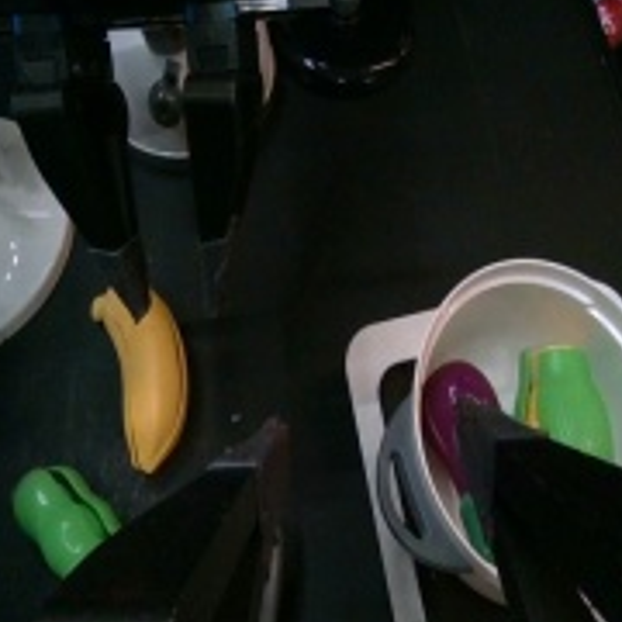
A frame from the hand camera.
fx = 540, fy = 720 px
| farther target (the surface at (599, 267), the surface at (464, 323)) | surface at (599, 267) |
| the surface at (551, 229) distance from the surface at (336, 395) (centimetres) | 16.4 |
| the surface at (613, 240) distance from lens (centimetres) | 33.6 |
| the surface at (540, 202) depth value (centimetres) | 34.6 |
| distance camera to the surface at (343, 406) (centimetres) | 29.5 |
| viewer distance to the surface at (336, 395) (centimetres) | 29.7 |
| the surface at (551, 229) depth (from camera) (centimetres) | 33.9 |
